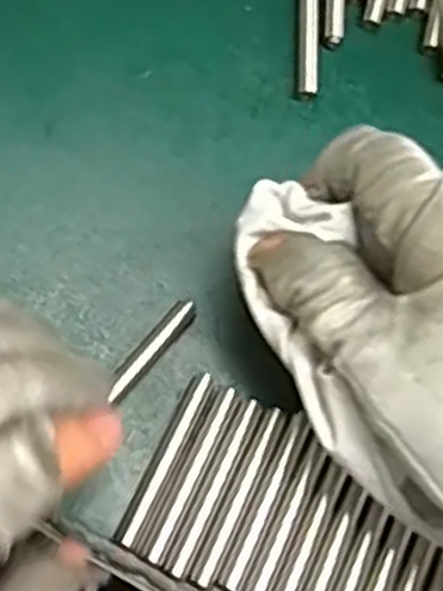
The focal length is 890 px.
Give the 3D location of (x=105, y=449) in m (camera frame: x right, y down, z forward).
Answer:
(-0.031, 0.039, 0.236)

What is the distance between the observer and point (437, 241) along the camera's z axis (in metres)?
0.229

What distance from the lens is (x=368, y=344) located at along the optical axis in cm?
23.9

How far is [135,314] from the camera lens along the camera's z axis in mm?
306

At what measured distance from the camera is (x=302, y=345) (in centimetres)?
26.3

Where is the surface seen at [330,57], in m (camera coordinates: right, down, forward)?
(0.041, -0.091, 0.338)

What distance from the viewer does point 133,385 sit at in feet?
0.979

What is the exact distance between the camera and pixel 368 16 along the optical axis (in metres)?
0.343

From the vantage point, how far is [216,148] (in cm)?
32.5

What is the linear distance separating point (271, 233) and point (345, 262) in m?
0.022

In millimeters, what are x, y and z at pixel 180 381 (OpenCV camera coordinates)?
(-14, 28, 302)

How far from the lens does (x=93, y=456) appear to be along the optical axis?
23.3cm

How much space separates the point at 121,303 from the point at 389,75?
5.33 inches

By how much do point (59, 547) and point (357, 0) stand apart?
0.228m

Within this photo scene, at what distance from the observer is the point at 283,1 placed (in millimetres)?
343

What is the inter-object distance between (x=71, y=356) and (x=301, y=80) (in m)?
0.144
